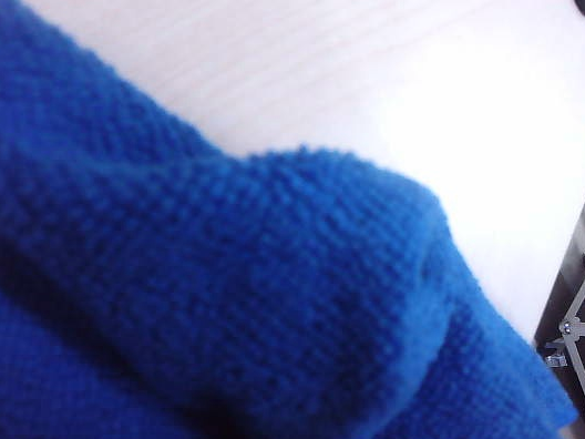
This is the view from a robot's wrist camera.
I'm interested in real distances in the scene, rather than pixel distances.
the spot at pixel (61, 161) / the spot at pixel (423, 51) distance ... 110 mm.
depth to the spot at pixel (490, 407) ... 88 mm.
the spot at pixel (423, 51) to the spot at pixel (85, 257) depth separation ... 74 mm.
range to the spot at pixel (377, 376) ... 73 mm.
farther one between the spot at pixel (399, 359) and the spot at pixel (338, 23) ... The spot at pixel (338, 23).
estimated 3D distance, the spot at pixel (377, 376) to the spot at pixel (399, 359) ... 4 mm.
